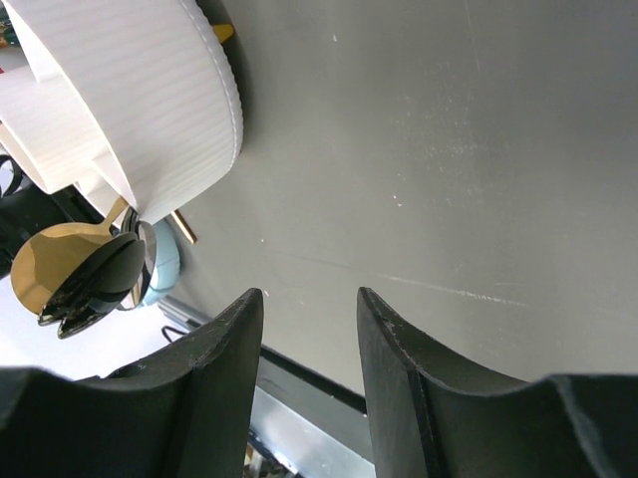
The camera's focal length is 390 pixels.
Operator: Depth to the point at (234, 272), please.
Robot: About 44.9cm.
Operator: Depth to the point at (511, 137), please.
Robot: About 15.0cm.
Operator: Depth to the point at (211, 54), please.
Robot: About 20.2cm.
